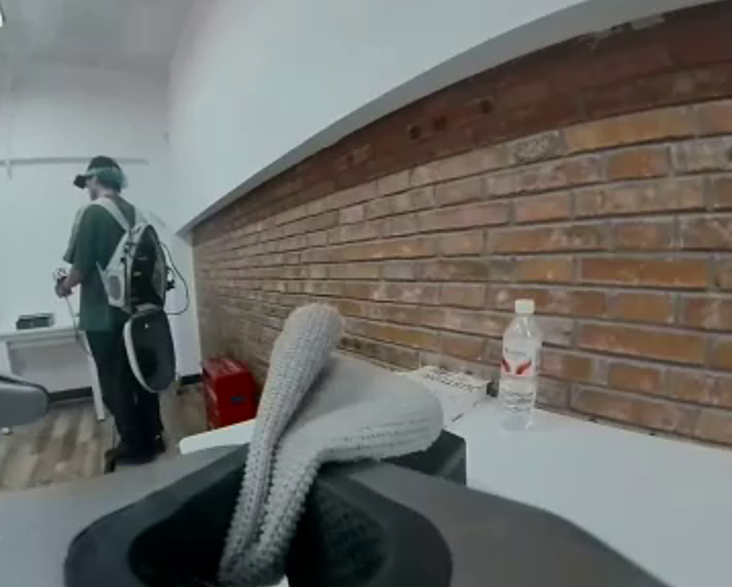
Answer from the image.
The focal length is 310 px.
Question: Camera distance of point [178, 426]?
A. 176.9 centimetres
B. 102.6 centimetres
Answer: A. 176.9 centimetres

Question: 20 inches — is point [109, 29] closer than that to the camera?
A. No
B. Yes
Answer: A. No

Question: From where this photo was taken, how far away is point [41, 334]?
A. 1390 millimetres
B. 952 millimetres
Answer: A. 1390 millimetres

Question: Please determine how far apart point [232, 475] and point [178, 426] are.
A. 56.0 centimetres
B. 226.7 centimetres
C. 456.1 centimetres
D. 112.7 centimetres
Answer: B. 226.7 centimetres

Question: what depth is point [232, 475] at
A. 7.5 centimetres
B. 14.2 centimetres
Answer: A. 7.5 centimetres

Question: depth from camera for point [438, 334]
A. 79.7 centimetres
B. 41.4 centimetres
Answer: A. 79.7 centimetres

